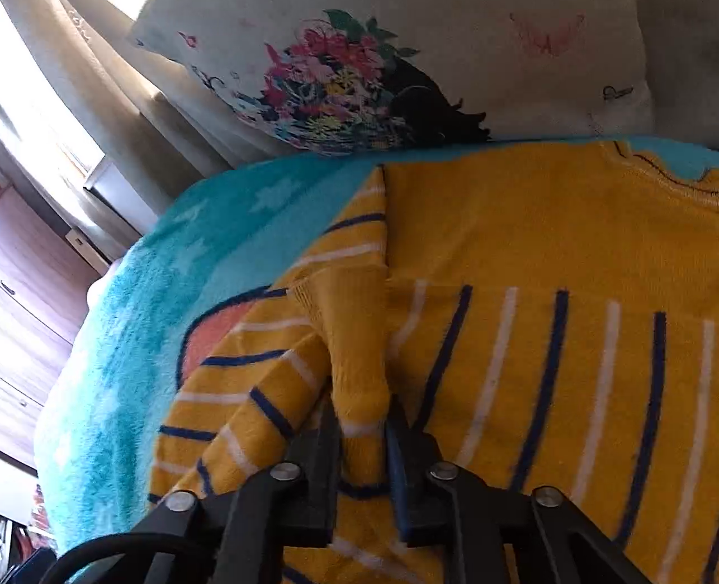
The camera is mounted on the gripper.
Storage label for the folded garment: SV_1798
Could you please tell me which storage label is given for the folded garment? SV_1798
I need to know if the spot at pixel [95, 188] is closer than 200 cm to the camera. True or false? True.
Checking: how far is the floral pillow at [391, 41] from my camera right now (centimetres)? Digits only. 14.6
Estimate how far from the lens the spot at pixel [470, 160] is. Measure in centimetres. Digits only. 19.1
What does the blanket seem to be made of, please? Soft, fuzzy fabric
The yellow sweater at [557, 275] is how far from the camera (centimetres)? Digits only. 12.5
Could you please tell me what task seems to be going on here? Folding a garment
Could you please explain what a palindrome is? A palindrome is a word or phrase that reads the same forwards and backwards, such as "level".
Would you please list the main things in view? There is a striped sweater, a blue blanket, a pillow with a floral print, curtains, and a black gripper.
